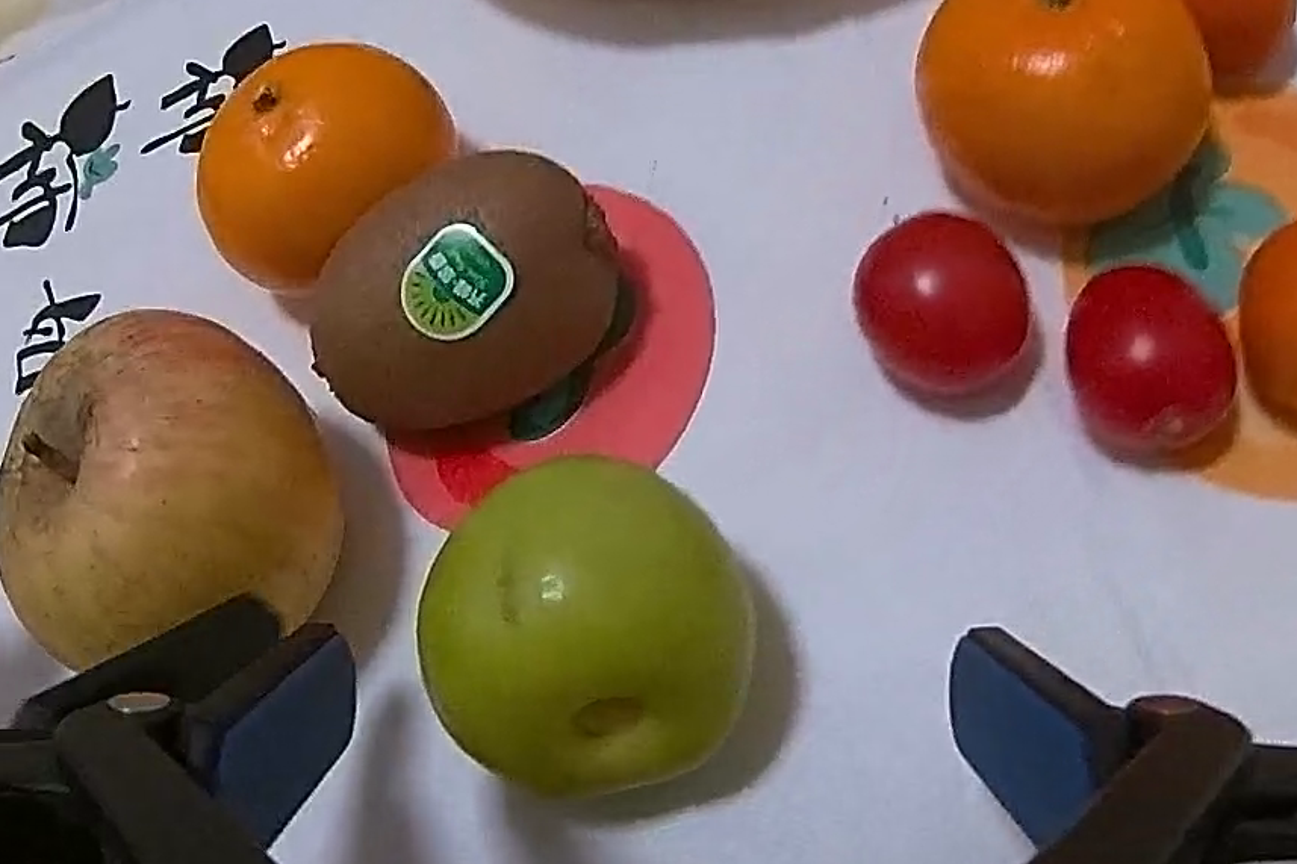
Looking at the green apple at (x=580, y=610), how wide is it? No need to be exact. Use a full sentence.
Side to side, the width of the green apple at (x=580, y=610) is about 5 centimetres.
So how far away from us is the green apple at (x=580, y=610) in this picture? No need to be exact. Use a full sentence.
The z-distance from the camera to the green apple at (x=580, y=610) is 16 centimetres.
